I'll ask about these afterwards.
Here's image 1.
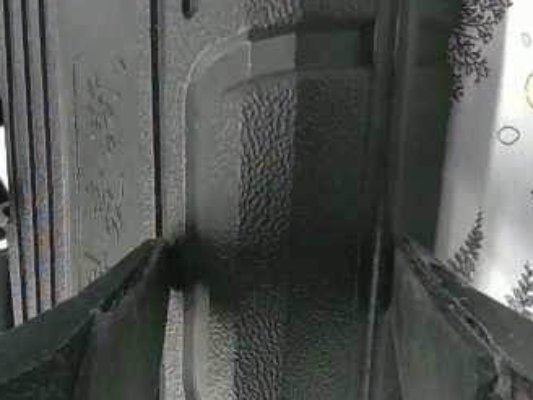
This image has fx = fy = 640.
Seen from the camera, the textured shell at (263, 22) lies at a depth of 11.6 centimeters.
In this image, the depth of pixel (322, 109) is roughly 12.1 centimeters.
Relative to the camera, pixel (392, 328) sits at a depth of 14.7 centimeters.
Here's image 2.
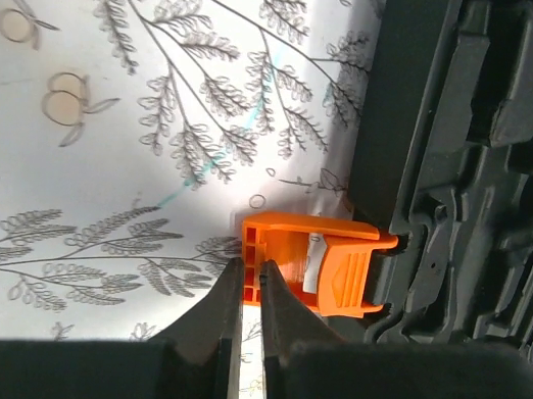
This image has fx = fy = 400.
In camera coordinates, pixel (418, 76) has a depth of 12.1 centimeters.
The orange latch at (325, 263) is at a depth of 13.6 centimeters.
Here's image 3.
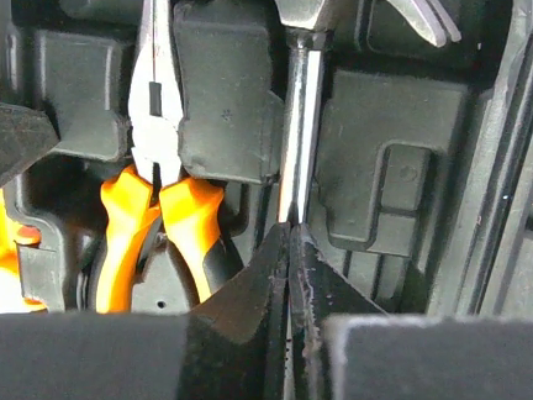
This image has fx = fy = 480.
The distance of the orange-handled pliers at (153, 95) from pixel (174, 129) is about 1.2 centimeters.
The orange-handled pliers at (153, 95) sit 14.9 centimeters from the camera.
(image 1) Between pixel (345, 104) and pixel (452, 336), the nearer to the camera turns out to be pixel (452, 336).
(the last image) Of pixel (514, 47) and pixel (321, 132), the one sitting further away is pixel (321, 132).
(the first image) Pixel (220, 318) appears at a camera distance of 13.6 centimeters.
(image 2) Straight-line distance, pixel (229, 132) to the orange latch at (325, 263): 5.5 centimeters.
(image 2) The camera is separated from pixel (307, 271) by 16.1 centimeters.
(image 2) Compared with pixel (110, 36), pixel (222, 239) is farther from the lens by 4.1 centimeters.
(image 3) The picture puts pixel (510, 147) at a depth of 12.5 centimeters.
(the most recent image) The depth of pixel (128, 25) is 15.4 centimeters.
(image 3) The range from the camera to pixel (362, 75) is 13.0 centimeters.
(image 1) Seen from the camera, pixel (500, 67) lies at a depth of 14.3 centimeters.
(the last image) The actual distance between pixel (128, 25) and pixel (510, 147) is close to 12.1 centimeters.
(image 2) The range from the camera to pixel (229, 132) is 12.8 centimeters.
